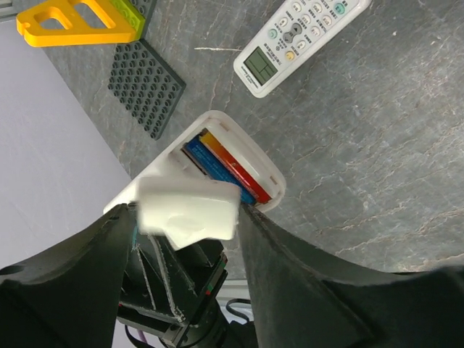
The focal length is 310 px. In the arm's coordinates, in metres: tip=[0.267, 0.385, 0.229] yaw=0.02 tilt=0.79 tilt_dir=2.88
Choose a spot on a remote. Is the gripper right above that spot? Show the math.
Remote: at (307, 22)
Spot straight below the gripper: (359, 80)
Error right in the image ≈ -0.048 m
Error up in the image ≈ 0.044 m
Image right, in the arm's axes = (cos(yaw), sin(yaw)) = (cos(0.02), sin(0.02)) = (1.000, 0.020)
Image up, in the arm's axes = (-sin(yaw), cos(yaw)) = (-0.020, 1.000)
Move = error right × image right + error up × image up = -0.048 × (1.000, 0.020) + 0.044 × (-0.020, 1.000) = (-0.049, 0.043) m
New position = tip + move = (0.267, 0.385) + (-0.049, 0.043) = (0.218, 0.428) m
Length of the move = √((-0.049)² + 0.043²) = 0.065 m
Lined up (within 0.02 m)? 0.065 ≥ 0.02, so no
